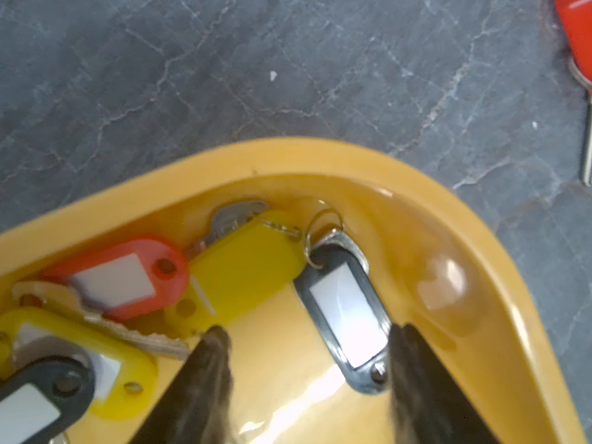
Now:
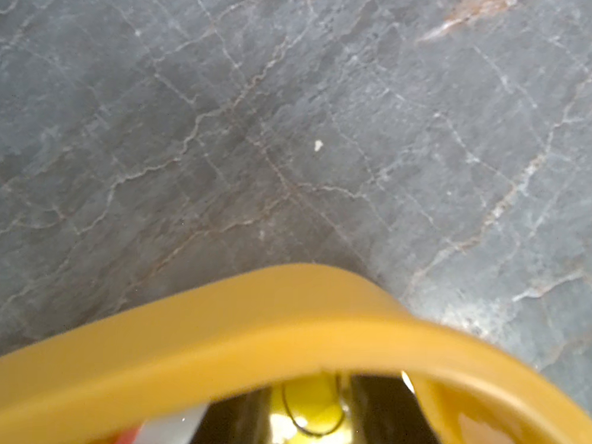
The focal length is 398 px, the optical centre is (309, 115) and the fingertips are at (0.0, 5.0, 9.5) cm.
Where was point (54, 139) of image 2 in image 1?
[45, 93]
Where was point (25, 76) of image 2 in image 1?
[13, 43]
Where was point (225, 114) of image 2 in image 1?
[190, 57]
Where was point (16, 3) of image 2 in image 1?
out of view
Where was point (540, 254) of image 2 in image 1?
[472, 147]
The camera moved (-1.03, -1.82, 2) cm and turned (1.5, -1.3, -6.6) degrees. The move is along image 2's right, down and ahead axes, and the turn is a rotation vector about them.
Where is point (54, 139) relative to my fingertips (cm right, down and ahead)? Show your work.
In image 1: (45, 93)
Lens distortion: small
Without the rotation = (45, 93) rotated by (-1.5, 1.3, 6.6) degrees = (62, 74)
Disparity in y = 74 − 139 = -65 px
Pixels from centre = 74 − 115 = -41 px
Depth = (focal length × move down − pixels from centre × move ahead) ÷ disparity = (398 × (-1.82) − (-41) × 2) ÷ (-65) = (-724.36 − (-82)) ÷ (-65) = -642.36 ÷ (-65) = 9.9 cm
Right of the camera = (x − centre x) × depth ÷ focal length = (54 − 309) × 9.9 ÷ 398 = -6.3 cm
Down from the camera = (y − centre y) × depth ÷ focal length = (139 − 115) × 9.9 ÷ 398 = 0.6 cm
Offset = (right, down, depth) − fingertips = (-6.3, 0.6, 9.9) − (0.0, 5.0, 9.5) = (-6.3, -4.4, 0.4) cm
Would closing now pinch that exact spot? no
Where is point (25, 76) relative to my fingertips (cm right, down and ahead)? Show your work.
In image 1: (13, 43)
Lens distortion: small
Without the rotation = (13, 43) rotated by (-1.5, 1.3, 6.6) degrees = (38, 23)
Disparity in y = 23 − 76 = -53 px
Pixels from centre = 23 − 115 = -92 px
Depth = (focal length × move down − pixels from centre × move ahead) ÷ disparity = (398 × (-1.82) − (-92) × 2) ÷ (-53) = (-724.36 − (-184)) ÷ (-53) = -540.36 ÷ (-53) = 10.2 cm
Right of the camera = (x − centre x) × depth ÷ focal length = (25 − 309) × 10.2 ÷ 398 = -7.3 cm
Down from the camera = (y − centre y) × depth ÷ focal length = (76 − 115) × 10.2 ÷ 398 = -1.0 cm
Offset = (right, down, depth) − fingertips = (-7.3, -1.0, 10.2) − (0.0, 5.0, 9.5) = (-7.3, -6.0, 0.7) cm
Would closing now pinch that exact spot? no
